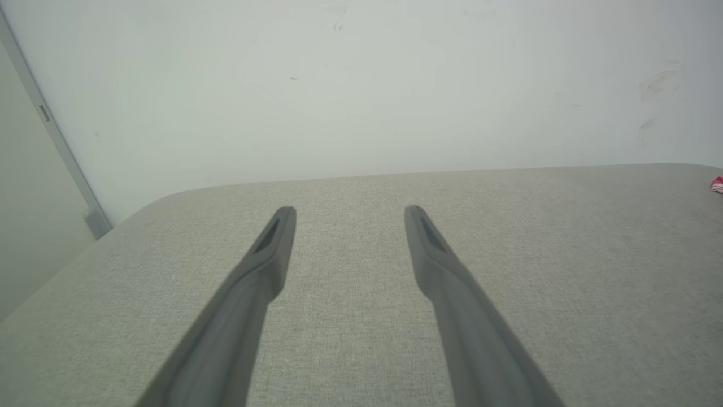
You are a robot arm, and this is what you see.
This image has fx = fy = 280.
[request] Check the photo: how much farther is point (446,155) than point (610,300)? Tell me briefly.
[reply] By about 18.3 inches.
[request] Need the closer of point (551,172) and point (304,237) to the camera. Tell me briefly.
[reply] Point (304,237) is the nearer one.
[request] What's the camera's distance to point (97,390)? Tell me briefly.
[reply] That's 7.8 inches.
[request] Estimate how far point (97,390) lies from point (253,152) in the physical scene. Tell me briefly.
[reply] Looks like 22.2 inches.
[request] how about point (253,152), is it farther than 51 inches from the camera
[reply] no
[request] What distance separates point (90,223) from the camera? Tell me briefly.
[reply] 29.0 inches, roughly.
